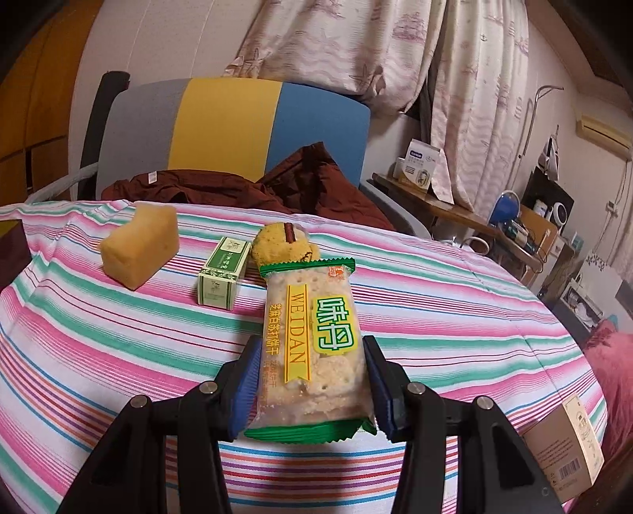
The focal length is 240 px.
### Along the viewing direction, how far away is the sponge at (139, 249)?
0.163 m

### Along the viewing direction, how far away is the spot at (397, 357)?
0.184 m

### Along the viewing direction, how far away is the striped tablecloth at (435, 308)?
0.255 m

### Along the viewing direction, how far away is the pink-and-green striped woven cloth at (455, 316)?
0.252 m

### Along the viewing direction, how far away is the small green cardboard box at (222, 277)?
0.177 m

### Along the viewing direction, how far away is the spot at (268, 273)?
0.149 m

